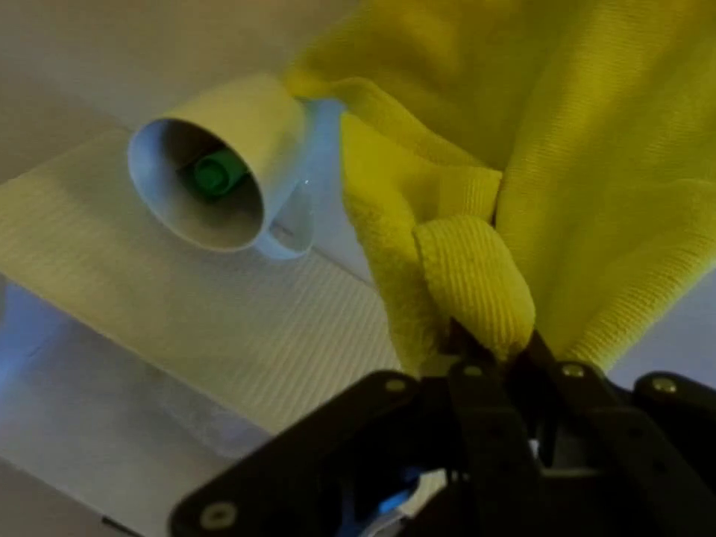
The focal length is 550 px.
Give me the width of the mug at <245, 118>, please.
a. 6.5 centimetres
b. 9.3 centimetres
b.
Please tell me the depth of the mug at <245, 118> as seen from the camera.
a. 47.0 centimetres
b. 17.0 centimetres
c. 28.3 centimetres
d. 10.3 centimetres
c.
